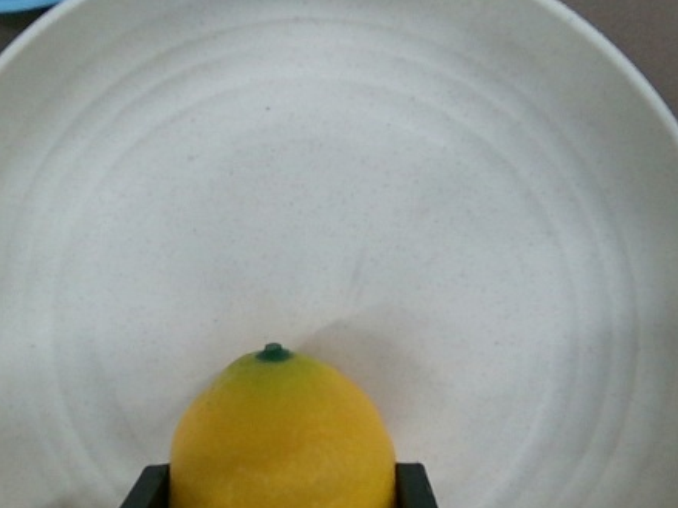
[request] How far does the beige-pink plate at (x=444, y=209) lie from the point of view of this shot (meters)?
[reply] approximately 0.17 m
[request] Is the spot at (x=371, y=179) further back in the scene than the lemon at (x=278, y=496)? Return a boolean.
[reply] true
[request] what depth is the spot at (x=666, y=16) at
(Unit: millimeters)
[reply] approximately 169 mm
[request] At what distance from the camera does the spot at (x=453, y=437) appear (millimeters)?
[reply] approximately 181 mm
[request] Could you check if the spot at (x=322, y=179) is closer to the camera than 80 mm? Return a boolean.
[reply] false
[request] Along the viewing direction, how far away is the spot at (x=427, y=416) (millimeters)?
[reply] approximately 181 mm
